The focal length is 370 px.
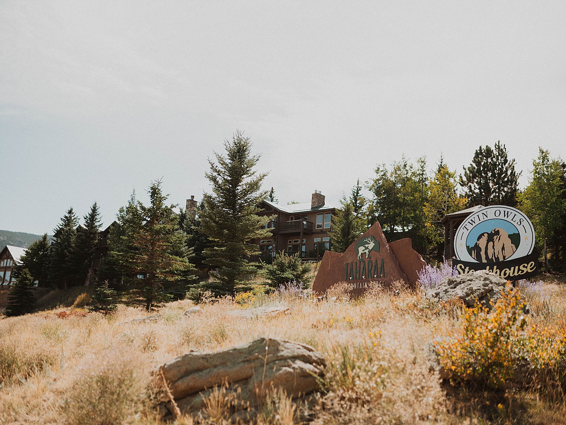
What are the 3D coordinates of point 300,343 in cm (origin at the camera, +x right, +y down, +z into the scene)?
(25, 194, 549)

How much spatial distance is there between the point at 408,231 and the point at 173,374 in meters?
34.8

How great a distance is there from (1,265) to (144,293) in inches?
2027

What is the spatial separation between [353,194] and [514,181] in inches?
589

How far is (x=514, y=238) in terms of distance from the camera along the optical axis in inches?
451

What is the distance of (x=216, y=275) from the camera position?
2135 centimetres

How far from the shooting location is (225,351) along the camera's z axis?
5666mm

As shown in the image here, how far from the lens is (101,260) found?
42476 millimetres

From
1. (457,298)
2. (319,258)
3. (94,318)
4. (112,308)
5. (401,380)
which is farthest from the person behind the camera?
(319,258)

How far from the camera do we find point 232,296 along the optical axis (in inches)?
770

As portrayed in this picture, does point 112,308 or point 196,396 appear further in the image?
point 112,308

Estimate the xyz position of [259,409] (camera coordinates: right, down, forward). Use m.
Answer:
(-0.31, 2.60, 4.89)

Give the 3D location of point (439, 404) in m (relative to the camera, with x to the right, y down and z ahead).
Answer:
(2.12, 2.60, 5.06)

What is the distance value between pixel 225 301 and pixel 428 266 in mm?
6719

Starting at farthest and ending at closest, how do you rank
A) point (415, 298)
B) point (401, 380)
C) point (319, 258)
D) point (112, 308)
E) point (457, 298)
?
point (319, 258)
point (112, 308)
point (415, 298)
point (457, 298)
point (401, 380)

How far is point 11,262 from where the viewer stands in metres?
54.8

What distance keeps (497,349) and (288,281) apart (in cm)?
1640

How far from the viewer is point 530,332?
230 inches

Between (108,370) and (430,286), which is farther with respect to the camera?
(430,286)

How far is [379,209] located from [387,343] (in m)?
34.7

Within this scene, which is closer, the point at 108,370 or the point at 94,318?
the point at 108,370

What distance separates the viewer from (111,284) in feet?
121

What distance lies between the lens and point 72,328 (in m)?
10.8
